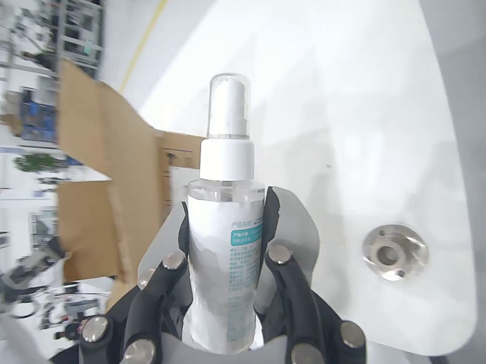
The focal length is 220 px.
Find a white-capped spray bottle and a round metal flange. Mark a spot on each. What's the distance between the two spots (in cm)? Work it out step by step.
White-capped spray bottle: pixel (225, 201), depth ≈ 9.3 cm
Round metal flange: pixel (394, 250), depth ≈ 20.4 cm
Difference in the image plane ≈ 16.5 cm
Depth difference = 20.4 − 9.3 = 11.1 cm
Straight-line distance = √(difference in the image plane² + depth difference²) = √(16.5² + 11.1²) = 19.9 cm
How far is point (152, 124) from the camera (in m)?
0.72
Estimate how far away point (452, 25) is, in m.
0.16
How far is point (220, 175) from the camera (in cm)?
9.6
